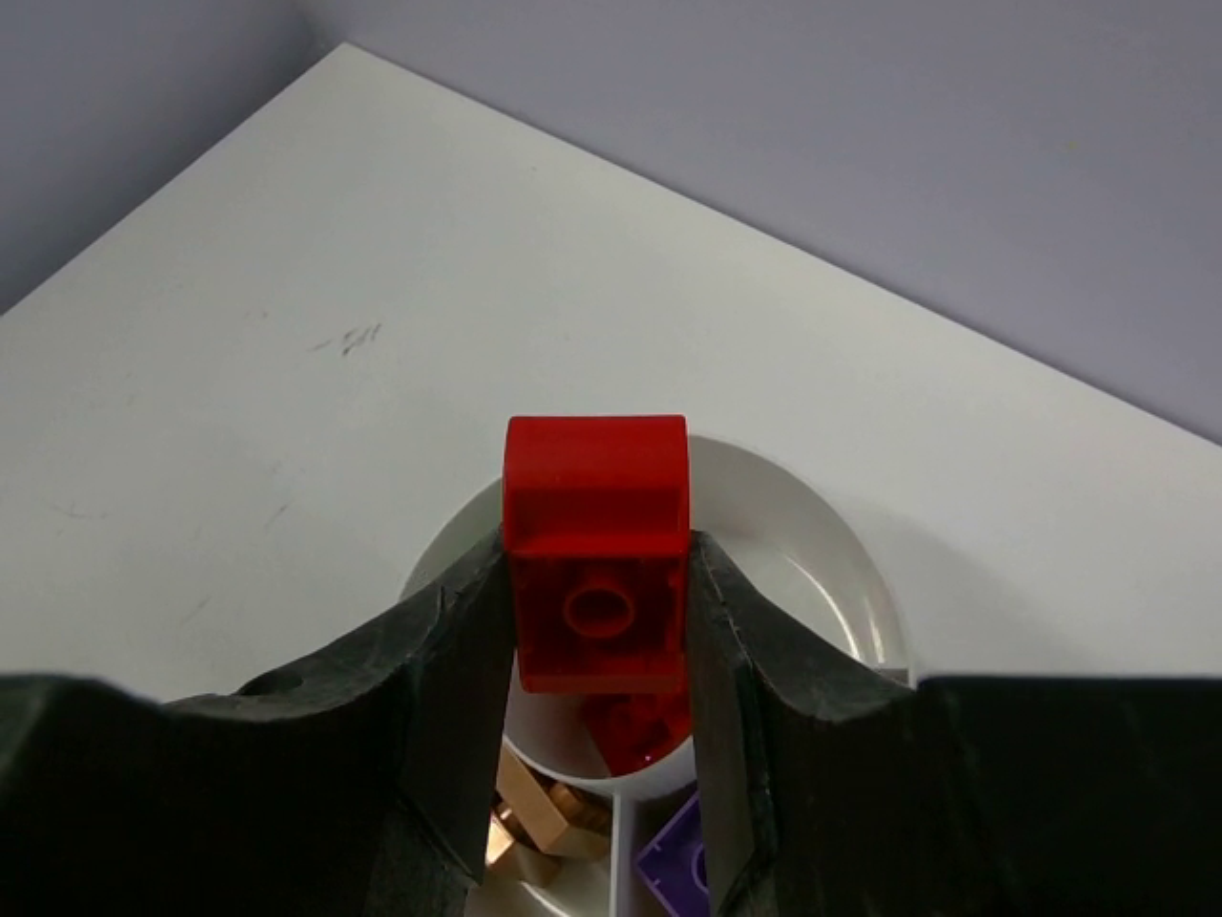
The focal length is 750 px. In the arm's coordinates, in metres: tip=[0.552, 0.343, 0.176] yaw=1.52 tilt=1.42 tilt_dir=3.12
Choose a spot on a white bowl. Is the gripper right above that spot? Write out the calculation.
White bowl: pixel (812, 554)
Going straight down, the gripper lands at: (599, 547)
Gap right in the image ≈ 0.045 m
Gap up in the image ≈ 0.038 m
Image right, in the arm's axes = (cos(yaw), sin(yaw)) = (cos(1.52), sin(1.52)) = (0.051, 0.999)
Image up, in the arm's axes = (-sin(yaw), cos(yaw)) = (-0.999, 0.051)
Move = gap right × image right + gap up × image up = 0.045 × (0.051, 0.999) + 0.038 × (-0.999, 0.051) = (-0.036, 0.047) m
Target = tip + move = (0.552, 0.343) + (-0.036, 0.047) = (0.516, 0.390) m
Distance to move = √((-0.036)² + 0.047²) = 0.059 m
Lined up (within 0.02 m)? 0.059 ≥ 0.02, so no
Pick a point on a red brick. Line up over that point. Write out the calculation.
Red brick: pixel (594, 545)
Going straight down, the gripper lands at: (599, 547)
Gap right in the image ≈ 0.005 m
Gap up in the image ≈ -0.010 m
Image right, in the arm's axes = (cos(yaw), sin(yaw)) = (cos(1.52), sin(1.52)) = (0.051, 0.999)
Image up, in the arm's axes = (-sin(yaw), cos(yaw)) = (-0.999, 0.051)
Move = gap right × image right + gap up × image up = 0.005 × (0.051, 0.999) + (-0.010) × (-0.999, 0.051) = (0.010, 0.004) m
Target = tip + move = (0.552, 0.343) + (0.010, 0.004) = (0.562, 0.347) m
Distance to move = √(0.010² + 0.004²) = 0.011 m
Lined up already (within 0.02 m)? 0.011 < 0.02, so yes
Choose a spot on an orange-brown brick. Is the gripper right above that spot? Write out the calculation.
Orange-brown brick: pixel (548, 822)
Going straight down, the gripper lands at: (599, 547)
Gap right in the image ≈ -0.029 m
Gap up in the image ≈ -0.044 m
Image right, in the arm's axes = (cos(yaw), sin(yaw)) = (cos(1.52), sin(1.52)) = (0.051, 0.999)
Image up, in the arm's axes = (-sin(yaw), cos(yaw)) = (-0.999, 0.051)
Move = gap right × image right + gap up × image up = -0.029 × (0.051, 0.999) + (-0.044) × (-0.999, 0.051) = (0.042, -0.031) m
Target = tip + move = (0.552, 0.343) + (0.042, -0.031) = (0.594, 0.312) m
Distance to move = √(0.042² + (-0.031)²) = 0.052 m
Lined up (within 0.02 m)? 0.052 ≥ 0.02, so no
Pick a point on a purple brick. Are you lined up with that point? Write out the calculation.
Purple brick: pixel (673, 870)
Going straight down, the gripper lands at: (599, 547)
Gap right in the image ≈ 0.001 m
Gap up in the image ≈ -0.054 m
Image right, in the arm's axes = (cos(yaw), sin(yaw)) = (cos(1.52), sin(1.52)) = (0.051, 0.999)
Image up, in the arm's axes = (-sin(yaw), cos(yaw)) = (-0.999, 0.051)
Move = gap right × image right + gap up × image up = 0.001 × (0.051, 0.999) + (-0.054) × (-0.999, 0.051) = (0.054, -0.002) m
Target = tip + move = (0.552, 0.343) + (0.054, -0.002) = (0.606, 0.341) m
Distance to move = √(0.054² + (-0.002)²) = 0.054 m
Lined up (within 0.02 m)? 0.054 ≥ 0.02, so no
